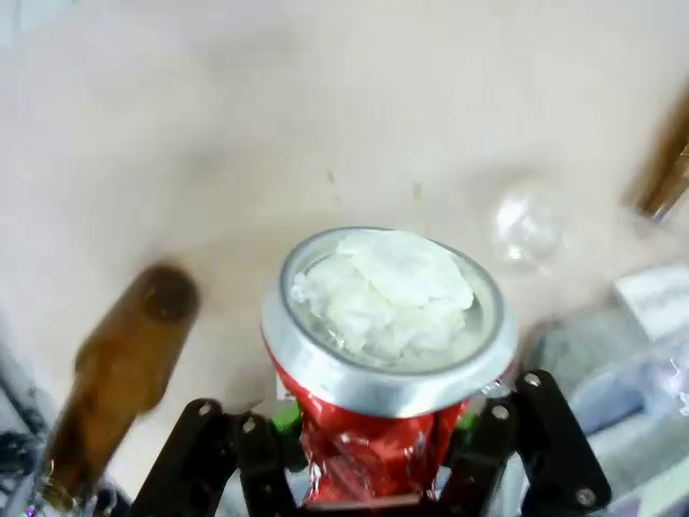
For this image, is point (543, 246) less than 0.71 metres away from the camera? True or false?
True.
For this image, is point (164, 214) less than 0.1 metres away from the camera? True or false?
False.
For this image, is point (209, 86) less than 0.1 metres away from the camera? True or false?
False.
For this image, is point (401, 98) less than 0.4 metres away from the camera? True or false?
True.
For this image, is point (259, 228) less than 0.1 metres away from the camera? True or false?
False.
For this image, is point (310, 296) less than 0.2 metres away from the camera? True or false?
True.
